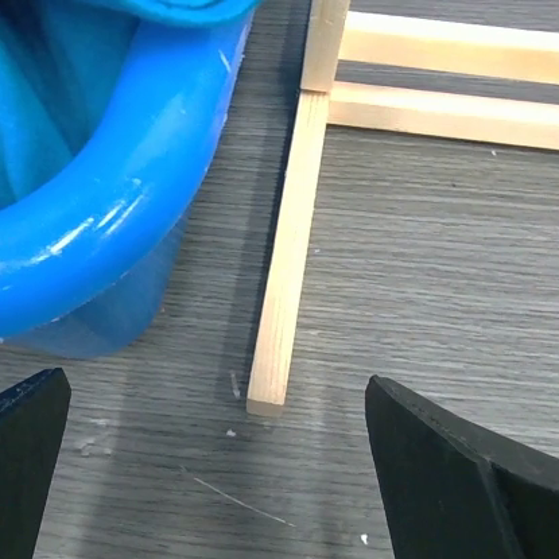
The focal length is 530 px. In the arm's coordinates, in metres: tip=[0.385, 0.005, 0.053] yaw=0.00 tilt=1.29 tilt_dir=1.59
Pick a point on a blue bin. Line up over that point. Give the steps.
Blue bin: at (63, 272)
Going straight down, the gripper lands at: (220, 418)
Error right in the picture ≈ -0.018 m
Error up in the picture ≈ -0.006 m, after correcting for the viewing angle (in raw pixels, the point is above the landing spot)
Picture right, in the arm's axes = (cos(yaw), sin(yaw)) = (cos(0.00), sin(0.00)) = (1.000, 0.000)
Picture up, in the arm's axes = (-sin(yaw), cos(yaw)) = (0.000, 1.000)
Move = error right × picture right + error up × picture up = -0.018 × (1.000, 0.000) + (-0.006) × (0.000, 1.000) = (-0.018, -0.006) m
Target = tip + move = (0.385, 0.005) + (-0.018, -0.006) = (0.367, -0.001) m
Distance to move = √((-0.018)² + (-0.006)²) = 0.019 m
Lined up before moving (within 0.02 m)? 0.019 < 0.02, so yes
